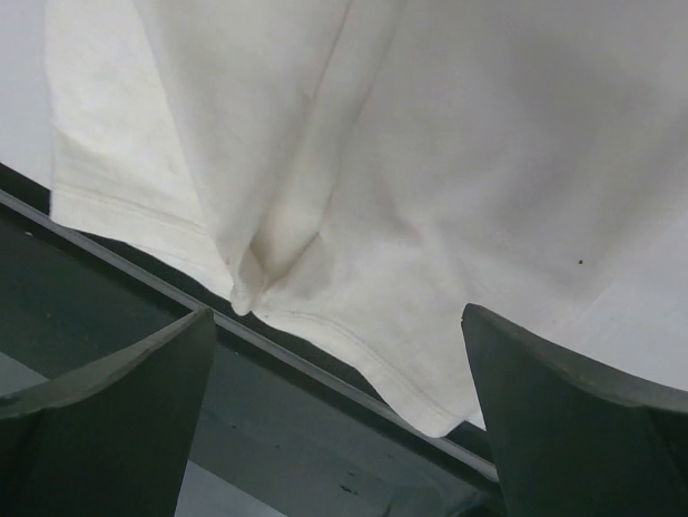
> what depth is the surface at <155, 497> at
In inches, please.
Maybe 3.9 in.
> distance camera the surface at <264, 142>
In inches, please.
The depth is 7.0 in.
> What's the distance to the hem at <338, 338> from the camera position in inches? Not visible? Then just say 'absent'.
Around 8.5 in.
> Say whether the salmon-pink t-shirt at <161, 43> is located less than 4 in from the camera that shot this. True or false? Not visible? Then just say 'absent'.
absent
